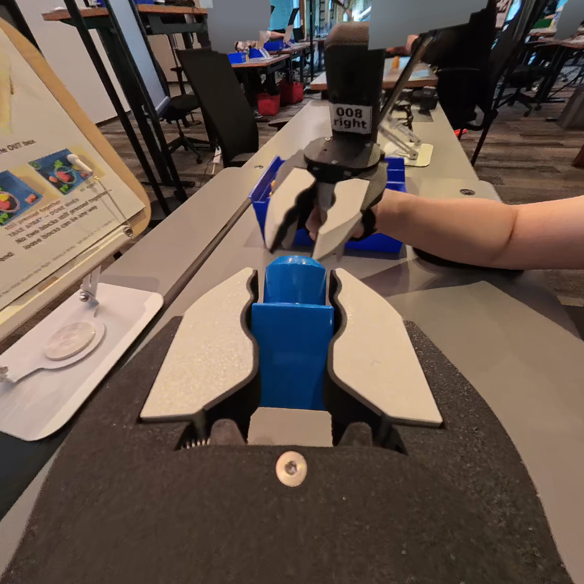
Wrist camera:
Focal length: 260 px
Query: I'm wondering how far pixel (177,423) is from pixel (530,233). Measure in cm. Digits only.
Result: 45.1
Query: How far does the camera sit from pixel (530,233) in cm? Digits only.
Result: 33.5
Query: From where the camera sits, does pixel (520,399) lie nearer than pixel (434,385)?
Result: No.
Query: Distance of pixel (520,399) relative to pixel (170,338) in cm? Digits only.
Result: 37.3
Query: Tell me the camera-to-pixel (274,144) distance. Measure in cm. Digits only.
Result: 106.9
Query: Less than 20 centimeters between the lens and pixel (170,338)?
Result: Yes.
